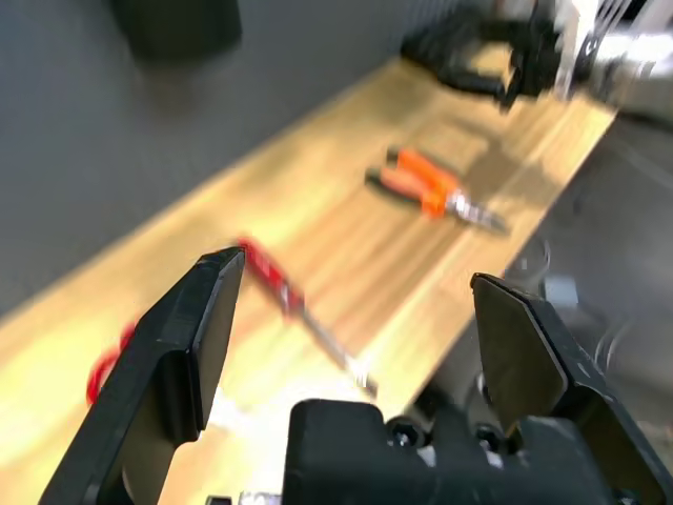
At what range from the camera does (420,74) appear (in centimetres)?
56.0

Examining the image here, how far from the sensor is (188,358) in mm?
82

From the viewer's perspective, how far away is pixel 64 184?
304mm

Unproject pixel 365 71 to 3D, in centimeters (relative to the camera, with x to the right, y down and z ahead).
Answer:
(4.1, -24.6, 55.2)

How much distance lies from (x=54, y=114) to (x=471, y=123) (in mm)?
424

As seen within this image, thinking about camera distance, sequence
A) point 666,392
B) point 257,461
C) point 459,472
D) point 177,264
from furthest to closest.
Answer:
1. point 666,392
2. point 177,264
3. point 257,461
4. point 459,472

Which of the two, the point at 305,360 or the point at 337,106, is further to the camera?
the point at 337,106

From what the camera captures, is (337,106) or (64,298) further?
(337,106)

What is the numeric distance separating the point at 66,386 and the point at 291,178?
11.03 inches

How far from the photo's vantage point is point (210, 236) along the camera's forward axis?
1.348 feet

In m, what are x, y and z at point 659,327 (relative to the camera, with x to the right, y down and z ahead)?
(0.760, 0.169, 0.963)

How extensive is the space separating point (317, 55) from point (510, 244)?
0.956 feet

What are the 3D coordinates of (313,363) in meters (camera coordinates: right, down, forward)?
(-0.017, 0.087, 0.337)

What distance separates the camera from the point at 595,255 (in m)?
1.078

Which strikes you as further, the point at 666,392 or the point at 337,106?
the point at 666,392

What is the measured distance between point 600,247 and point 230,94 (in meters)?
1.075

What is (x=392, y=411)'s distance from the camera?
1.030 ft

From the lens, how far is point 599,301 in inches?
39.40

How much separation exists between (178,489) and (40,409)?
0.128 metres

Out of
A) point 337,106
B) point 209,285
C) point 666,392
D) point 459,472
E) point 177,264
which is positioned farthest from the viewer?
point 666,392

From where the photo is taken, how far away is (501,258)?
0.392m

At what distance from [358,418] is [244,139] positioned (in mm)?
415

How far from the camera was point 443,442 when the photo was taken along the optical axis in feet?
0.197
